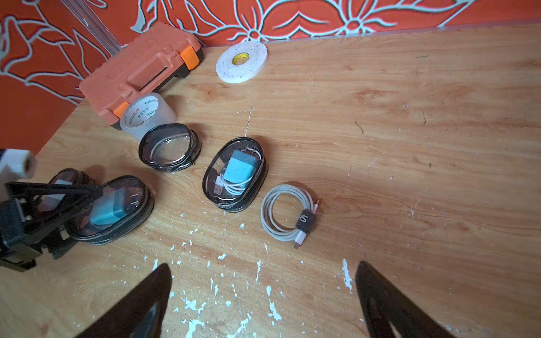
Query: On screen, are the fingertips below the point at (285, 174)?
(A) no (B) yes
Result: (B)
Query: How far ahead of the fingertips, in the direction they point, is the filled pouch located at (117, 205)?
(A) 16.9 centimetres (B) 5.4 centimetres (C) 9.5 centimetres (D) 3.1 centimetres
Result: (A)
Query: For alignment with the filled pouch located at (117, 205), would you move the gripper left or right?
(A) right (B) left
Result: (B)
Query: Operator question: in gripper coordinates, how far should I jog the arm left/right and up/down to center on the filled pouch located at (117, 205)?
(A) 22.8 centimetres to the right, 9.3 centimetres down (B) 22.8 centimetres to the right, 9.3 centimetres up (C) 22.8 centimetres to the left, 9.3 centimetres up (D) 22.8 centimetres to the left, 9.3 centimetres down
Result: (D)
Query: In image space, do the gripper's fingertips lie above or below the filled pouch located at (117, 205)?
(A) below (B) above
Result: (A)
